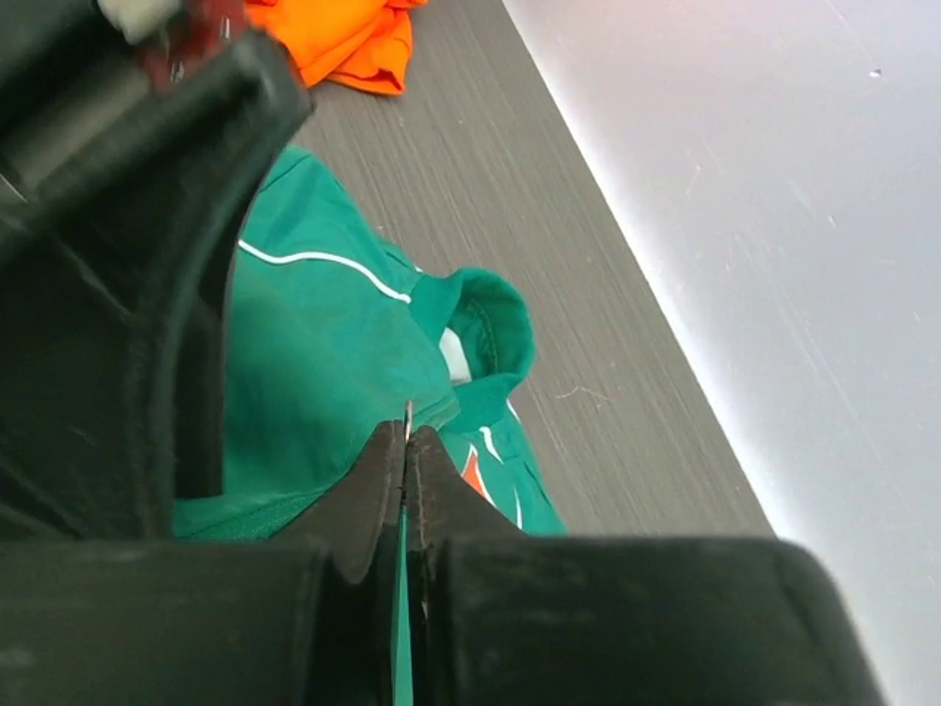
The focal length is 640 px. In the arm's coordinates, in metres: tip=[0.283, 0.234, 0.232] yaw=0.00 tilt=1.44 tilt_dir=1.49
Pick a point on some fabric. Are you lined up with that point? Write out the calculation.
Fabric: pixel (347, 37)
Spot straight below the gripper: (180, 597)
Gap right in the image ≈ 0.039 m
Gap up in the image ≈ 0.418 m
Image right, in the arm's axes = (cos(yaw), sin(yaw)) = (cos(0.00), sin(0.00)) = (1.000, 0.000)
Image up, in the arm's axes = (-sin(yaw), cos(yaw)) = (0.000, 1.000)
Move = gap right × image right + gap up × image up = 0.039 × (1.000, 0.000) + 0.418 × (0.000, 1.000) = (0.039, 0.418) m
Target = tip + move = (0.283, 0.234) + (0.039, 0.418) = (0.322, 0.652) m
Length of the move = √(0.039² + 0.418²) = 0.420 m
Lined up (within 0.02 m)? 0.420 ≥ 0.02, so no
